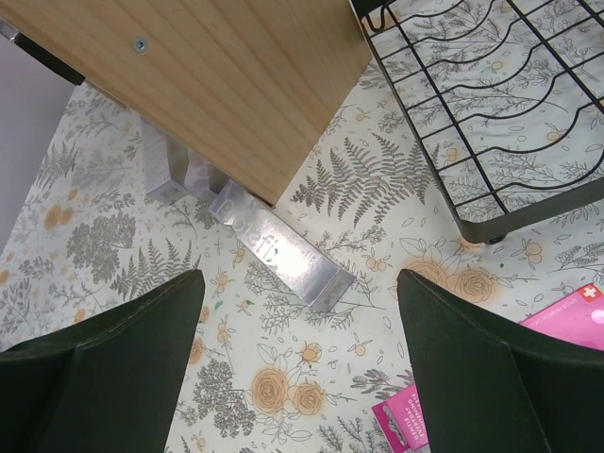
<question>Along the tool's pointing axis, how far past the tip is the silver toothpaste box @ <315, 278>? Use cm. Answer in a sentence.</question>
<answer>Moving straight along its axis, the tool tip reaches the level of the silver toothpaste box @ <315, 278> after 9.2 cm.</answer>
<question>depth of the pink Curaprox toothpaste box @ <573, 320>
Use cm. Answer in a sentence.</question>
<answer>The camera is separated from the pink Curaprox toothpaste box @ <573, 320> by 23.1 cm.</answer>
